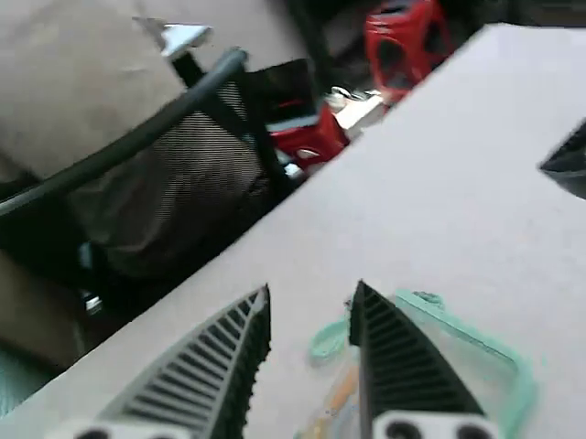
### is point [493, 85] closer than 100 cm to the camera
Yes

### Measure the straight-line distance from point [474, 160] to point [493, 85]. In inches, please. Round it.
About 5 in apart.

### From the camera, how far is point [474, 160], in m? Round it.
0.43 m.

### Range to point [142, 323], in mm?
540 mm.

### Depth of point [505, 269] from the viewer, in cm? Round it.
Close to 35 cm.

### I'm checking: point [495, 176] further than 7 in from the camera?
Yes

